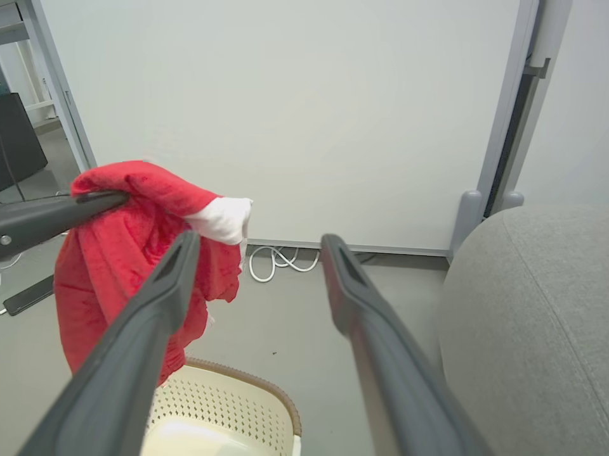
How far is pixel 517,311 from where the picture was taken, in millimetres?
326 mm

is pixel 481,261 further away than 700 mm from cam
no

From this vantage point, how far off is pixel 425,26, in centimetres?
55.9 cm

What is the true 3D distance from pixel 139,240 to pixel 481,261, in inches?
16.1 in

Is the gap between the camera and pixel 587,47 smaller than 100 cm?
yes

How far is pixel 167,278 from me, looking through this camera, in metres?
0.081 m

